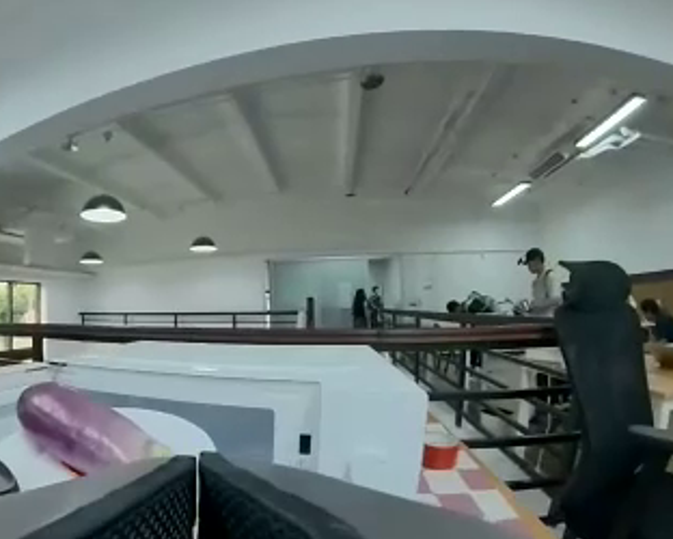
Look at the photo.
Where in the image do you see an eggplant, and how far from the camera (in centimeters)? (80, 430), 14.2 centimetres
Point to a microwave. (270, 395)
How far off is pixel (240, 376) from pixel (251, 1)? 169.0 centimetres.
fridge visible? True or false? False.
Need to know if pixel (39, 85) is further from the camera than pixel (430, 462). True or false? True.
